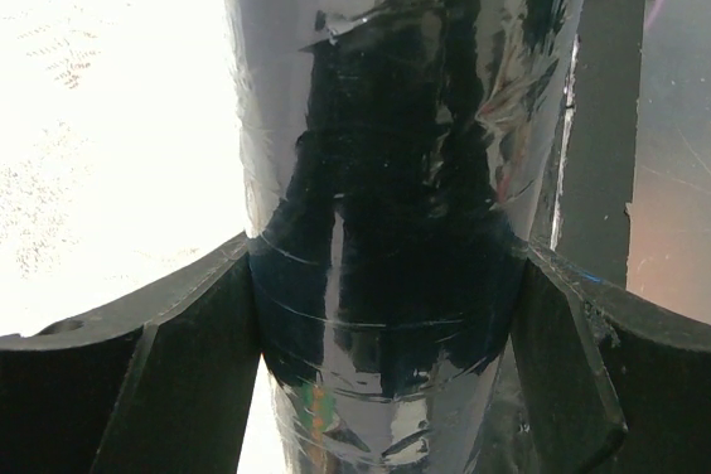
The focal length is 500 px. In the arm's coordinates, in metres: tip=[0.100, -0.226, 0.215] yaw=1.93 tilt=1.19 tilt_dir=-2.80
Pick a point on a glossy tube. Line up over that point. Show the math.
Glossy tube: pixel (405, 1)
Where the gripper would land: (388, 235)
Offset right in the picture ≈ -0.003 m
Offset up in the picture ≈ 0.015 m
Picture right, in the arm's axes = (cos(yaw), sin(yaw)) = (cos(1.93), sin(1.93)) = (-0.352, 0.936)
Picture up, in the arm's axes = (-sin(yaw), cos(yaw)) = (-0.936, -0.352)
Move = offset right · picture right + offset up · picture up = -0.003 · (-0.352, 0.936) + 0.015 · (-0.936, -0.352) = (-0.013, -0.008) m
Goal = tip + move = (0.100, -0.226) + (-0.013, -0.008) = (0.087, -0.234) m
Distance to move = √((-0.013)² + (-0.008)²) = 0.015 m
Lined up before moving (within 0.02 m)? 0.015 < 0.02, so yes
